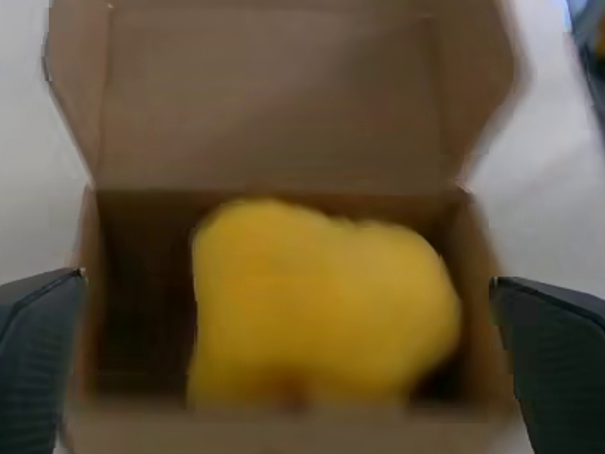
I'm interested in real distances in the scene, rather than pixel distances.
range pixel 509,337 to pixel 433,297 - 4.4 in.
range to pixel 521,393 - 3.7 in.
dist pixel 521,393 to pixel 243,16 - 8.9 in.
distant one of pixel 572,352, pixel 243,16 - Pixel 243,16.
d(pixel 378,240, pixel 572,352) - 5.4 in.
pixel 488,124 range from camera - 9.1 in.
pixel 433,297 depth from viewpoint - 8.3 in.
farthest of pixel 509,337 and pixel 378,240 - Pixel 378,240.
